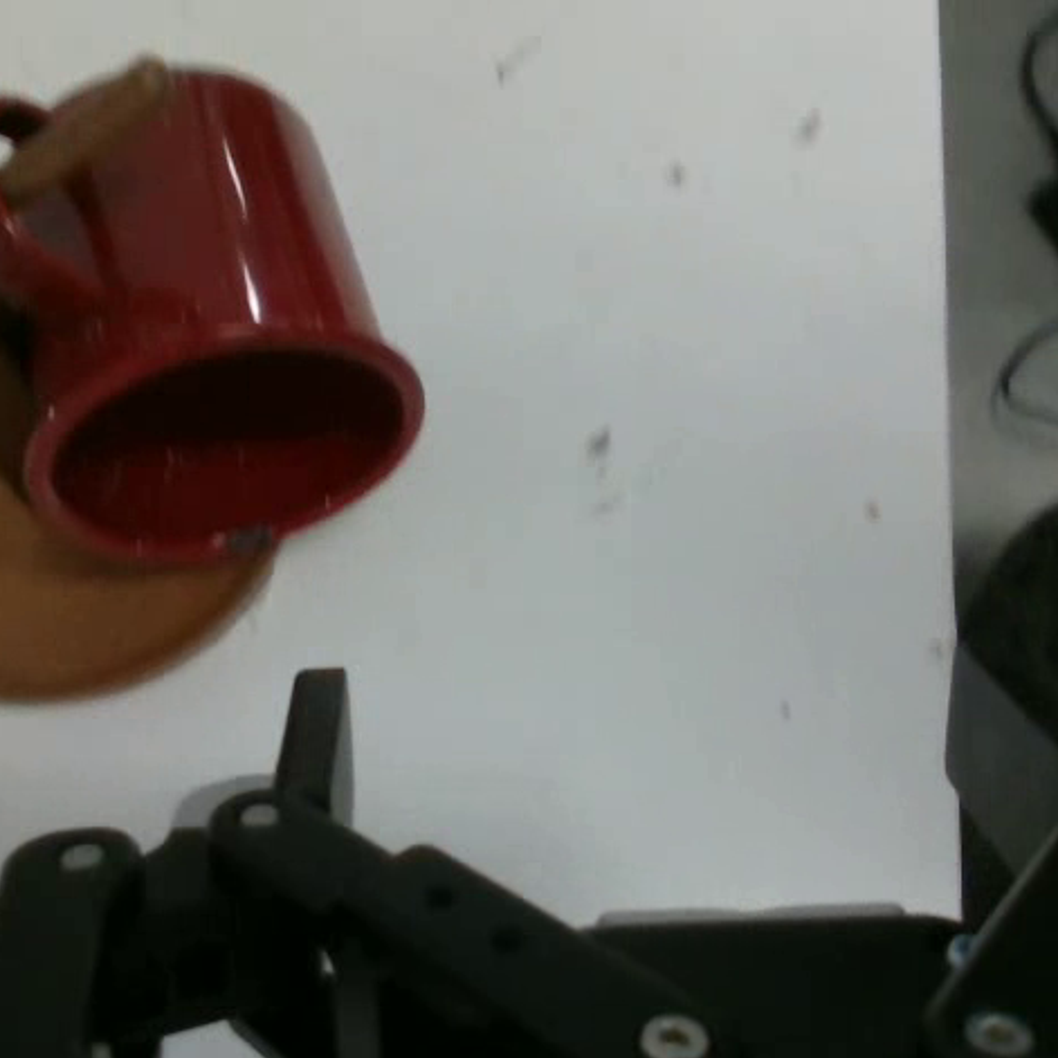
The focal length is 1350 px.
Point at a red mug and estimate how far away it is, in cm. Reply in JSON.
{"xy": [223, 391], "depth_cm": 40.5}
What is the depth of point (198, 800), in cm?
39.4
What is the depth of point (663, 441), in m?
0.43
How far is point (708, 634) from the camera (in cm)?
41.4
